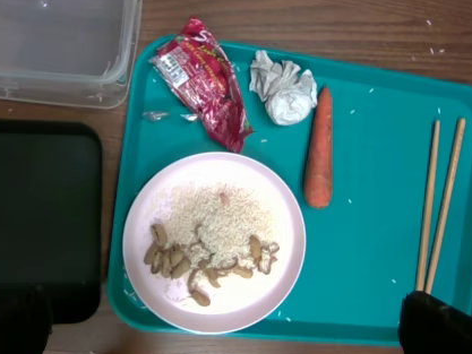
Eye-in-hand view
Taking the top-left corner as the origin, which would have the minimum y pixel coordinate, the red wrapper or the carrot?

the red wrapper

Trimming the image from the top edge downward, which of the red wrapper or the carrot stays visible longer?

the carrot

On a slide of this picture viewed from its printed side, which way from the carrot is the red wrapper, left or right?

left

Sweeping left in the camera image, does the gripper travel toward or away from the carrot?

away from

